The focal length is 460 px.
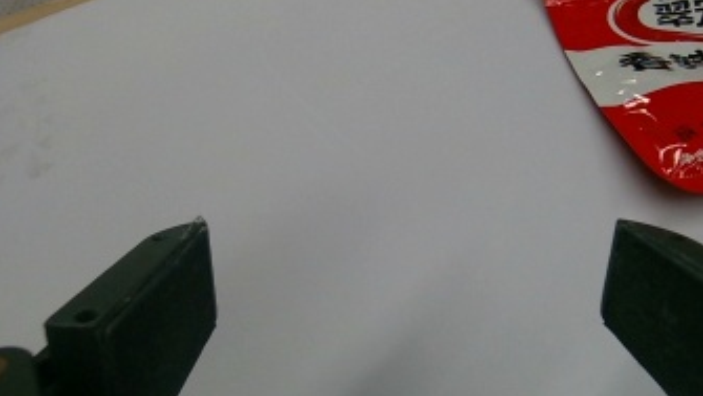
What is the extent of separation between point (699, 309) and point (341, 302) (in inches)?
4.75

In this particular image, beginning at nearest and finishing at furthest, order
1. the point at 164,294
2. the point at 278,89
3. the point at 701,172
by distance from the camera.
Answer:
the point at 164,294, the point at 701,172, the point at 278,89

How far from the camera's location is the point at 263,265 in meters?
0.189

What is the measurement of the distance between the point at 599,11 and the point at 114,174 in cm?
30.0

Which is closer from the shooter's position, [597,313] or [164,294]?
[164,294]

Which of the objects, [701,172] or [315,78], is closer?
[701,172]

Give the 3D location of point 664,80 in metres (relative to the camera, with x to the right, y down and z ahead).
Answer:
(0.155, -0.058, 0.223)

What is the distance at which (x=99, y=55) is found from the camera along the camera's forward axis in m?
0.316

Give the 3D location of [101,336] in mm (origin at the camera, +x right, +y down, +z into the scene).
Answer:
(-34, 19, 61)

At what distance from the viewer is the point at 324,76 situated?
27.4cm

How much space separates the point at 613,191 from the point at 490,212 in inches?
2.17

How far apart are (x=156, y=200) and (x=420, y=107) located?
0.142m

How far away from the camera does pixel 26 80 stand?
302mm

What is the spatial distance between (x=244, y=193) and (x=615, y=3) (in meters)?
0.260

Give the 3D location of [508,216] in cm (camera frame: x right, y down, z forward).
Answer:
(6.7, 0.8, 19.2)

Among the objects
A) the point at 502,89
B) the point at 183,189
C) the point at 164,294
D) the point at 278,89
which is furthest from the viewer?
the point at 278,89

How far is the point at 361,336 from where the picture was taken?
16.3 centimetres

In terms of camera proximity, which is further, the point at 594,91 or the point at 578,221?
the point at 594,91

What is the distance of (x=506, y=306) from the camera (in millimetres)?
165

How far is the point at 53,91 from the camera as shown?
29.2cm

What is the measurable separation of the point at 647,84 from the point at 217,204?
0.218 m

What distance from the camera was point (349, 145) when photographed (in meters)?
0.232

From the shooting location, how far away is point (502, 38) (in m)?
0.283
